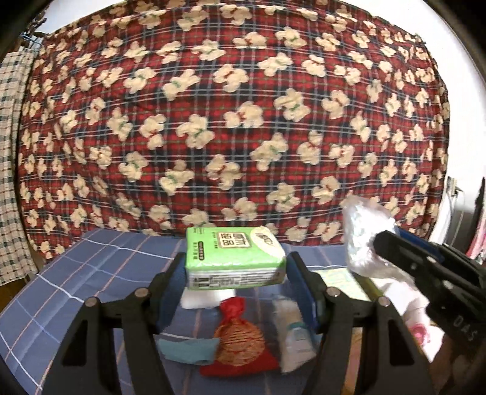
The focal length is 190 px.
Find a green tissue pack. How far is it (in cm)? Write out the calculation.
Pixel: (234, 258)
Opposite edges: (185, 259), (285, 257)
Apparent size = √((285 − 185)² + (259 − 257)²) = 100 px
Physical size ≈ 6.3 cm
Depth = focal length × physical size ÷ apparent size = 190 × 6.3 ÷ 100 = 12.0 cm
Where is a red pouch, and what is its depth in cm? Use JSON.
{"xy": [237, 337], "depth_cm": 17.0}
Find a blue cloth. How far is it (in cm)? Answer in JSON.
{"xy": [91, 273], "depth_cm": 26.3}
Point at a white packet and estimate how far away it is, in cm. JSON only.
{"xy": [293, 334], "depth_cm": 16.9}
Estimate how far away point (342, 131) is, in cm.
36.2
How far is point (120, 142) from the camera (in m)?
0.348
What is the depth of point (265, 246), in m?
0.124
